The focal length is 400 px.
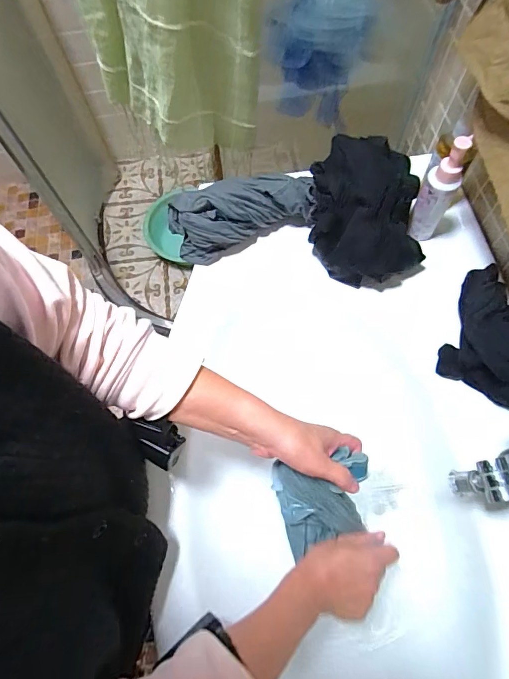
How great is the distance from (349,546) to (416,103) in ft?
2.433

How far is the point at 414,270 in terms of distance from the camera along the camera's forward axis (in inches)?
22.94

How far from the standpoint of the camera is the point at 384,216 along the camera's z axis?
0.529 metres

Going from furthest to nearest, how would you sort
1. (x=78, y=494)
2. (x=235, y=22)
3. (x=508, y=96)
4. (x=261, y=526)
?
(x=261, y=526), (x=235, y=22), (x=508, y=96), (x=78, y=494)

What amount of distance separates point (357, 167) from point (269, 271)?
185 millimetres

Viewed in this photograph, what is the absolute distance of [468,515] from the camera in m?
0.563

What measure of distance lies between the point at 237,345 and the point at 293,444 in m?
0.246

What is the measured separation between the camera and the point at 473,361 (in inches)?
19.08

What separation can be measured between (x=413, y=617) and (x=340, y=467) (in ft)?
0.912

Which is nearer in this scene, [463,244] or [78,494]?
[78,494]

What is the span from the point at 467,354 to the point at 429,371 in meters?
0.096

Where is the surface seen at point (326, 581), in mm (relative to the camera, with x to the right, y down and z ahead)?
(74, 249, 415)

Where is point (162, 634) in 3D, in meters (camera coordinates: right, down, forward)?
(-0.097, 0.307, 0.420)

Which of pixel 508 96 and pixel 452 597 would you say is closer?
pixel 508 96

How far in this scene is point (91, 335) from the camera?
1.108ft

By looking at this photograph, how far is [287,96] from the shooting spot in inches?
29.16

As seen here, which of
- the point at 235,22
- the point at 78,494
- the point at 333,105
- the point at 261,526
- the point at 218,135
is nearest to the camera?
the point at 78,494

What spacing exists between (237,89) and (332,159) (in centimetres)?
19.6

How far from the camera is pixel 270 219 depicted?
1.928ft

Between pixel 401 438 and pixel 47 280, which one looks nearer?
pixel 47 280

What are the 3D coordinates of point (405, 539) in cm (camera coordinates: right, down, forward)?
(21.6, 28.6, 57.8)

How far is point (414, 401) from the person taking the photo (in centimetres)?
60.5

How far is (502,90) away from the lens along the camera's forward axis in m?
0.389
